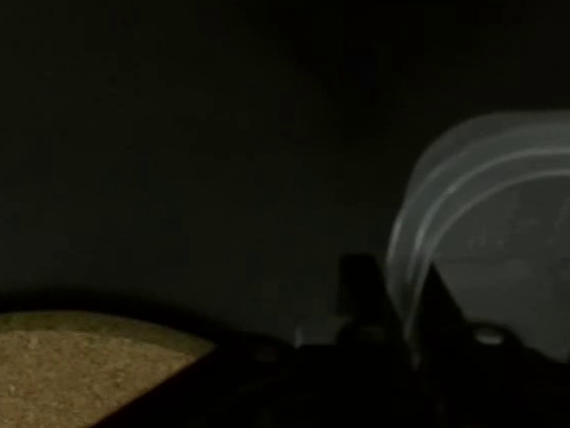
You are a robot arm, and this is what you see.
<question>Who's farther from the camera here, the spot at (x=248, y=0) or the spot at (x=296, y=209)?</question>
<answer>The spot at (x=296, y=209)</answer>
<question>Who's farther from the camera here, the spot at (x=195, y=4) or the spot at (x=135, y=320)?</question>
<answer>The spot at (x=135, y=320)</answer>
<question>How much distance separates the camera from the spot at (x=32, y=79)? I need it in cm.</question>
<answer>17.7 cm</answer>
